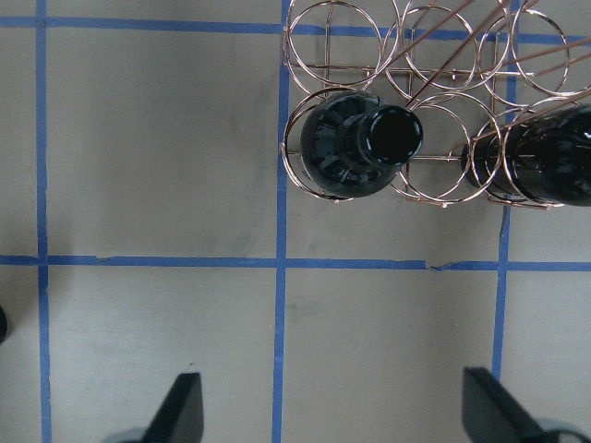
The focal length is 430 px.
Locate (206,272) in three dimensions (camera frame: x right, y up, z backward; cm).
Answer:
(-9.5, -5.3, -44.9)

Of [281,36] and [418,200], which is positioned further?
[281,36]

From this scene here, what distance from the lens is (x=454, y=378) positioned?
469 millimetres

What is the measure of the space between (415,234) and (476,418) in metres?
0.332

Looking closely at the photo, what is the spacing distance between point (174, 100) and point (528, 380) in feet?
1.592

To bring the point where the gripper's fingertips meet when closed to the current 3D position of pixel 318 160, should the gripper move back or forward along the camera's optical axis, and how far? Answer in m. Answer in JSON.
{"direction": "forward", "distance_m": 0.122}

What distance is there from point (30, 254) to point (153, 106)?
0.198 metres

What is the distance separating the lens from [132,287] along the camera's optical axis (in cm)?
44.7

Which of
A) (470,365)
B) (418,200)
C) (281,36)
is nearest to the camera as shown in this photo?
(418,200)

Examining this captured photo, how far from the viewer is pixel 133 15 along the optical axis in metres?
0.426

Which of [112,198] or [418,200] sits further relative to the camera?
[112,198]

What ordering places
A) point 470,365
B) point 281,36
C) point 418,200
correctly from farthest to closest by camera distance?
1. point 470,365
2. point 281,36
3. point 418,200

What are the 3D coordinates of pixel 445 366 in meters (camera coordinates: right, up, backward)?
(0.161, -0.158, -0.467)

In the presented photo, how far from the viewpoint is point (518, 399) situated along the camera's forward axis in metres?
0.474

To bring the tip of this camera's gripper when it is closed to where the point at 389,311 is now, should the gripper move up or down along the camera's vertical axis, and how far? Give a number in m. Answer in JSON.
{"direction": "down", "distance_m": 0.039}

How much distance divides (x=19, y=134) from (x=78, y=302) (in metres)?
0.180

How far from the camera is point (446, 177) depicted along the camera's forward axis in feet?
1.480

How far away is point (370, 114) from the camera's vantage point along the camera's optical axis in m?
0.196

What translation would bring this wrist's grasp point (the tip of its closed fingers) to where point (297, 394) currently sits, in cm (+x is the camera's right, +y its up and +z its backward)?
(-1.1, -12.9, -30.3)

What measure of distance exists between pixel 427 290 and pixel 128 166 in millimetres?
337

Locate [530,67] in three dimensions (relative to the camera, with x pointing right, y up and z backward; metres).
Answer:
(0.243, 0.161, -0.447)

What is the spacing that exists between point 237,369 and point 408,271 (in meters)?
0.210

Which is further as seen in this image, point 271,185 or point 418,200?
point 271,185

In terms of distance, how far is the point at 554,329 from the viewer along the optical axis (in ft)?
1.541

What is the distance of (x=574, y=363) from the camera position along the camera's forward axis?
0.474 meters

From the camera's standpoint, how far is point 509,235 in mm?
460

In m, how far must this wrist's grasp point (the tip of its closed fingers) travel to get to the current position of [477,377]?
0.052
